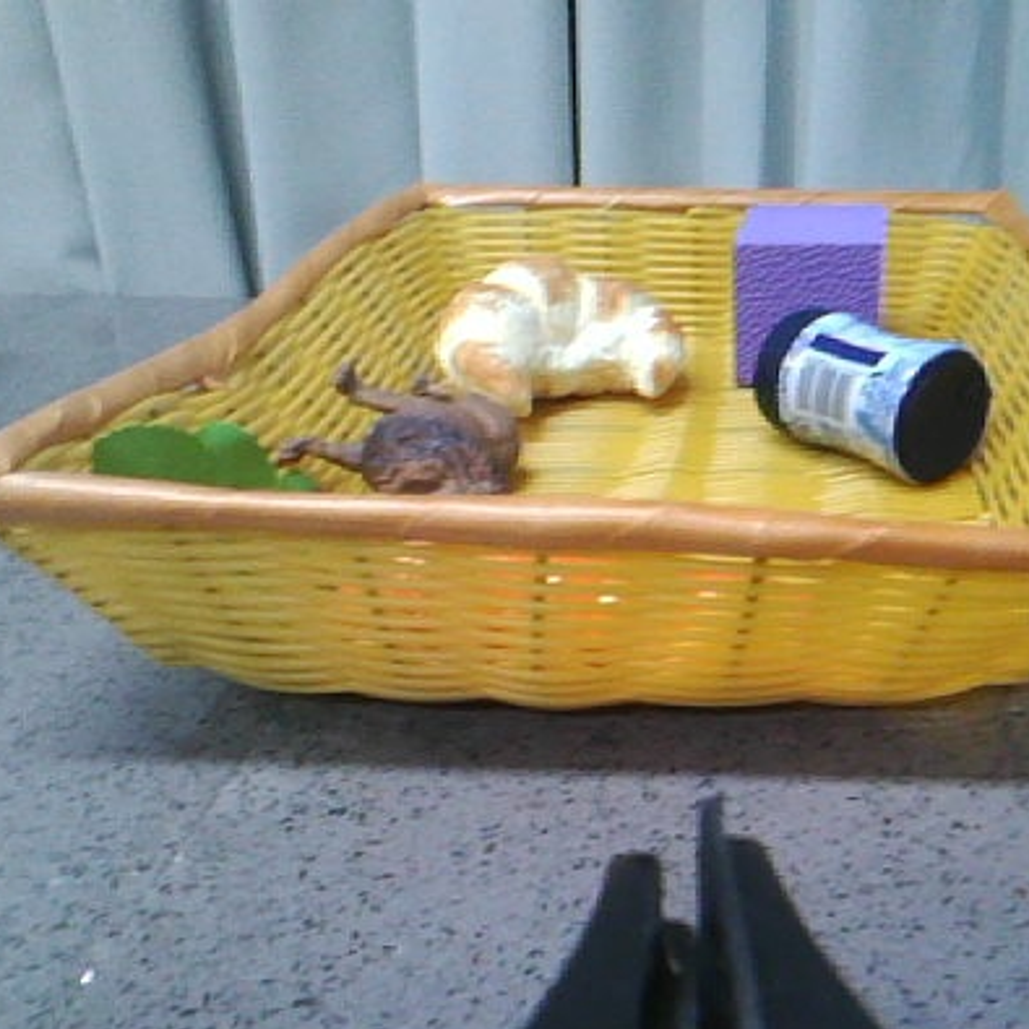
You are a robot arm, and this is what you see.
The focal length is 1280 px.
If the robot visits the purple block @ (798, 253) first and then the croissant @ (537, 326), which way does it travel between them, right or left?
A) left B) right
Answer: A
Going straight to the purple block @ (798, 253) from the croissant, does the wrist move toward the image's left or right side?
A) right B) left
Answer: A
